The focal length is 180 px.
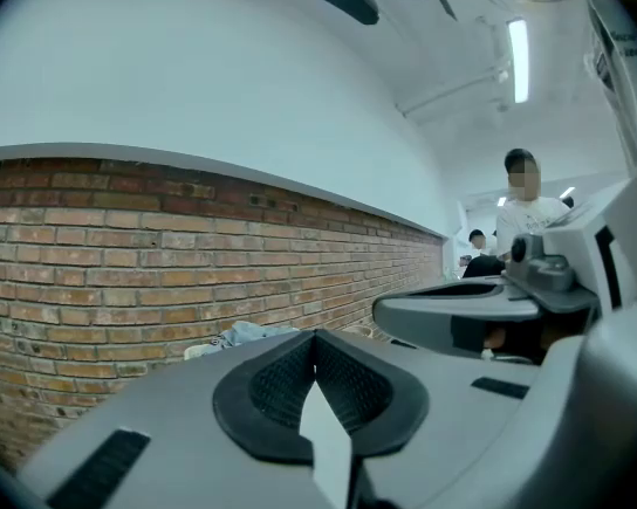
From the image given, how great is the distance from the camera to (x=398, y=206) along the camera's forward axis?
1.19m

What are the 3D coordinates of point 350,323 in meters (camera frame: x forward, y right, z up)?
(0.974, 0.186, -0.398)

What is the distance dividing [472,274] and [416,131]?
77.96 inches

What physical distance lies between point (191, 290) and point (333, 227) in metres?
0.69

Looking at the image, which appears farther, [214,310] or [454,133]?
[454,133]

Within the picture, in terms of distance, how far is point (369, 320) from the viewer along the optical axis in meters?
1.10

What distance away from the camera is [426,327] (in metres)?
0.09

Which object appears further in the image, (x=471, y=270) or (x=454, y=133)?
(x=454, y=133)

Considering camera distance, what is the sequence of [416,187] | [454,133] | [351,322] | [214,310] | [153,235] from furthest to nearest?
[454,133] → [416,187] → [351,322] → [214,310] → [153,235]

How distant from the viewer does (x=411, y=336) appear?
3.76 inches

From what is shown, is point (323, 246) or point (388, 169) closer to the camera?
point (323, 246)

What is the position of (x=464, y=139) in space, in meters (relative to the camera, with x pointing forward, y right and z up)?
(2.246, 2.582, 1.987)

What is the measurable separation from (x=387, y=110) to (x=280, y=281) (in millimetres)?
1747

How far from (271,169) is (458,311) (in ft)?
1.97

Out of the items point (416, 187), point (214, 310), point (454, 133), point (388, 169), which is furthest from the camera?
point (454, 133)

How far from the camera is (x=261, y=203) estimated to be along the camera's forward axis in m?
0.66

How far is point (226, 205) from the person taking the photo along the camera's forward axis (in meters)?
0.57

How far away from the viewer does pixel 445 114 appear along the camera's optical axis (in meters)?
1.79

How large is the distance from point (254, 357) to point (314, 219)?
786 mm

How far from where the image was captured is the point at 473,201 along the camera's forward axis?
8.652 feet

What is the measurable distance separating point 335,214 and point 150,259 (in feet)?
2.71

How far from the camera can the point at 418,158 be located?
1.72 meters

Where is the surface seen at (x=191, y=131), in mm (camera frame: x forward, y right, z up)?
(362, -353, 342)
